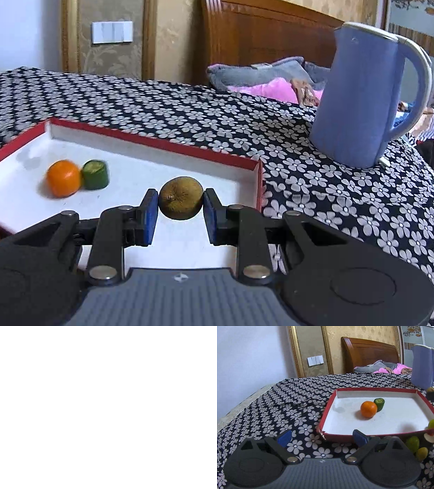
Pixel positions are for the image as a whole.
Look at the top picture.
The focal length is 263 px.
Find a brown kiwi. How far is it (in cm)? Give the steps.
Position in the image: (181, 198)
Endpoints: (181, 176), (181, 220)
Size in pixels = 220 - 176 = 44 px
Physical size ≈ 2.4 cm
Distance from the camera = focal length · physical size / size in pixels = 263 · 2.4 / 44 = 14.3 cm
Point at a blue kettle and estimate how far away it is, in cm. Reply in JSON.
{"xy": [361, 99], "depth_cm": 34.6}
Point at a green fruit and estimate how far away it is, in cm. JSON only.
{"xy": [94, 174], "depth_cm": 28.0}
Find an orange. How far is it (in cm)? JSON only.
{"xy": [64, 178], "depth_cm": 26.8}
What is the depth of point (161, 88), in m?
0.64
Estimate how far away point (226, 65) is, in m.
1.21
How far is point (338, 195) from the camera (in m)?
0.30
